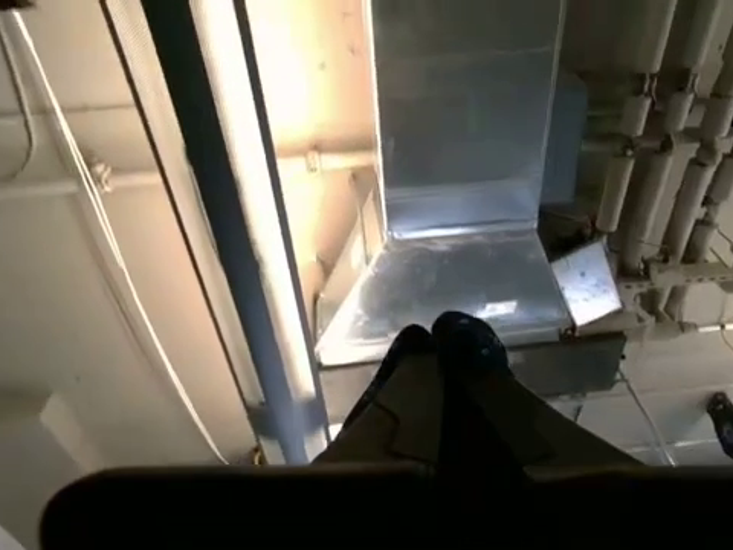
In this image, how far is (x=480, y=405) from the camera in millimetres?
74

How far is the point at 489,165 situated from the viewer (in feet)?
3.517

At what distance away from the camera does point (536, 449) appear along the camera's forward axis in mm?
60

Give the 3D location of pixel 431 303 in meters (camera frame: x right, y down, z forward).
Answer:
(0.190, 0.082, 1.429)

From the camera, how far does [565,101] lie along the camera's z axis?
0.993 metres

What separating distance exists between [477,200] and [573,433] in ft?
3.670

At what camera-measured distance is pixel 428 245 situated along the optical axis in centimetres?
125.4

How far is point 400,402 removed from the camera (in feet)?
0.244

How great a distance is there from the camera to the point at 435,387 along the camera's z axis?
80 millimetres

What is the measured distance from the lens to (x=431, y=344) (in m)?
0.101

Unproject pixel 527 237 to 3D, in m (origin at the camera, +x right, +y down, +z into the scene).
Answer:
(0.416, -0.096, 1.255)

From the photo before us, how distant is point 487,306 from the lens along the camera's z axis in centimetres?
145.5

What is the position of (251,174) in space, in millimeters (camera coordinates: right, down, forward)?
(-201, -175, 881)

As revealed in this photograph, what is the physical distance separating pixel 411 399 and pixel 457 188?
107.8cm

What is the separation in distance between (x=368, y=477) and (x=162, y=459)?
258.4 cm
